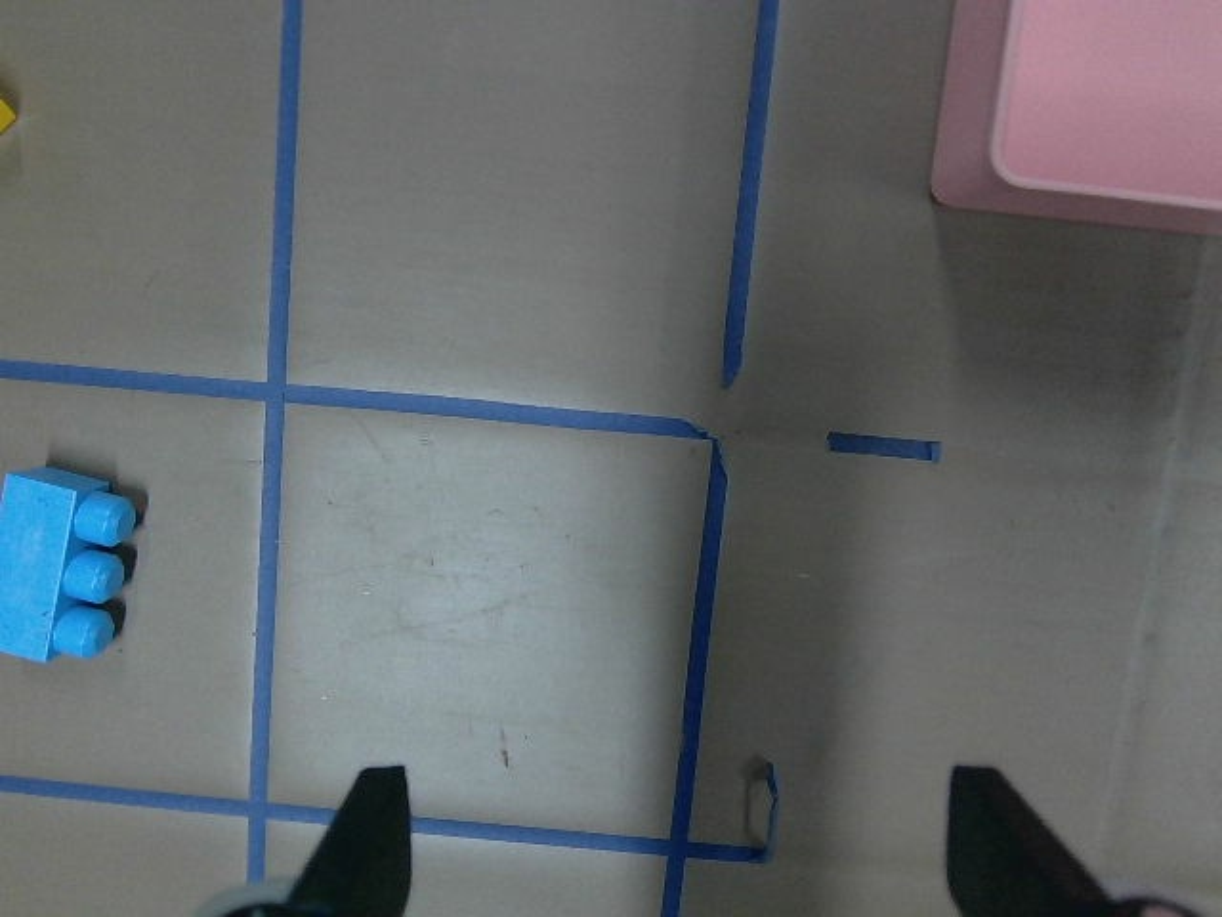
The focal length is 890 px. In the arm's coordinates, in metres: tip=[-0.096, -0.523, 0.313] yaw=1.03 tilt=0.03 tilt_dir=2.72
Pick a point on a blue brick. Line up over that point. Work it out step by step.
Blue brick: at (62, 516)
Where the gripper would land: (646, 519)
Error right in the image ≈ -0.299 m
Error up in the image ≈ 0.012 m
Image right, in the arm's axes = (cos(yaw), sin(yaw)) = (cos(1.03), sin(1.03)) = (0.515, 0.857)
Image up, in the arm's axes = (-sin(yaw), cos(yaw)) = (-0.857, 0.515)
Move = error right · image right + error up · image up = -0.299 · (0.515, 0.857) + 0.012 · (-0.857, 0.515) = (-0.164, -0.250) m
Goal = tip + move = (-0.096, -0.523) + (-0.164, -0.250) = (-0.260, -0.773) m
Distance to move = √((-0.164)² + (-0.250)²) = 0.299 m
Already lined up (within 0.02 m)? 0.299 ≥ 0.02, so no
